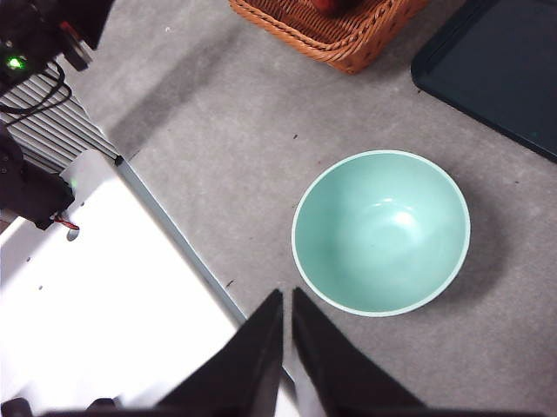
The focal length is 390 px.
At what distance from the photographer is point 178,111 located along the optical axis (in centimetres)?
48.0

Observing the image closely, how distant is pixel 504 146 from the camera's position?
0.31 meters

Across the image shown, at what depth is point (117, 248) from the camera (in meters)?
0.43

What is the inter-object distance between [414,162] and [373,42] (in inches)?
5.68

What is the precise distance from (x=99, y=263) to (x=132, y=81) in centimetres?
26.0

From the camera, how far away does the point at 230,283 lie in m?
0.36

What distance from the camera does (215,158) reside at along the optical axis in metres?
0.43

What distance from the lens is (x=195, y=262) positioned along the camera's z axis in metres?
0.39

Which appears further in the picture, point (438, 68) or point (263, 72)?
point (263, 72)

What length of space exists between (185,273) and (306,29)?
293 millimetres

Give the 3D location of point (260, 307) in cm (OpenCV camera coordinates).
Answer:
(-0.7, 2.7, 10.7)

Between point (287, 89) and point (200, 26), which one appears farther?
point (200, 26)

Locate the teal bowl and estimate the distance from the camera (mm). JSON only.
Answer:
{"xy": [380, 231], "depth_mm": 325}

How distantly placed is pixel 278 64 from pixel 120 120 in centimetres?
22.7

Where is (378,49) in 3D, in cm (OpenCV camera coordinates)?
(8.9, -15.3, 38.0)

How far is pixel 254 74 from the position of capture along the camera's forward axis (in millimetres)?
454

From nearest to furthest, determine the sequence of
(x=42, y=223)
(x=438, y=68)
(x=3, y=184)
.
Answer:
(x=438, y=68) → (x=3, y=184) → (x=42, y=223)

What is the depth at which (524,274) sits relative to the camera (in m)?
0.27

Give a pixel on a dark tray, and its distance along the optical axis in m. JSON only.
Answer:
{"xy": [496, 70], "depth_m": 0.335}
